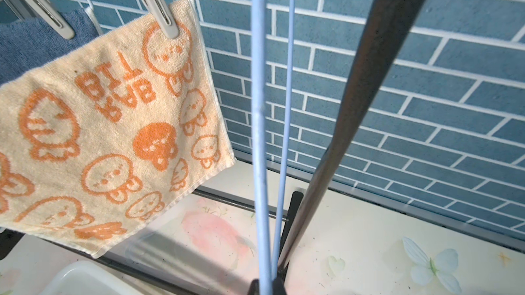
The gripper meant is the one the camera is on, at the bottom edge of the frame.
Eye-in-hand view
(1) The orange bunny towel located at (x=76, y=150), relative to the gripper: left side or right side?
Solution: Left.
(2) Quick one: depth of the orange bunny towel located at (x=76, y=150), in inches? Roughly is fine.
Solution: 8 in.
